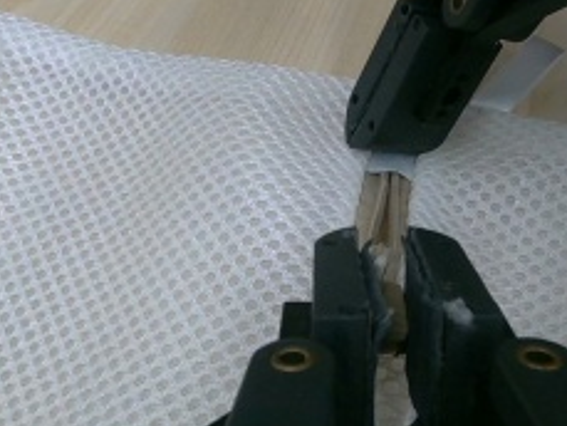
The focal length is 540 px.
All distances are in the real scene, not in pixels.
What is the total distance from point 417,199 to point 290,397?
0.273 ft

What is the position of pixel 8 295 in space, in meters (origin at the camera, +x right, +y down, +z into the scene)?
(-0.072, 0.022, 0.148)

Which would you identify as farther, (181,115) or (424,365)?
(181,115)

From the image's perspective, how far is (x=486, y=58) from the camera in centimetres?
12.1

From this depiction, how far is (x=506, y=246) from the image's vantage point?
5.09 inches

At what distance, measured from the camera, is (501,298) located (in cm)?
11.7

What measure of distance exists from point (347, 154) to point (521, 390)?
0.10 m

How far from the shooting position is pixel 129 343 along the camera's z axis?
5.44 inches

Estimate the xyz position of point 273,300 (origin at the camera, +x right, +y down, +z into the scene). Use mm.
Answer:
(-2, 20, 121)

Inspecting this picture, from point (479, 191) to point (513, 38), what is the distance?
3.9 cm

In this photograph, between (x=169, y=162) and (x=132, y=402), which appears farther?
(x=169, y=162)

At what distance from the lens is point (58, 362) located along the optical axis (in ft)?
0.46

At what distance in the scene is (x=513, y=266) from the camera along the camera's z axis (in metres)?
0.13

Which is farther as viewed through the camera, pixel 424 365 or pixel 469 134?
pixel 469 134

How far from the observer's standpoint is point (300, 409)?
59 mm

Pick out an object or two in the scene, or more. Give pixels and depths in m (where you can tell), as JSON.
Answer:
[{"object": "mesh", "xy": [63, 211]}, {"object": "beige zipper", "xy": [382, 204], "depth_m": 0.135}]

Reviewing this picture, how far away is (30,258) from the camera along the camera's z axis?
0.501 ft
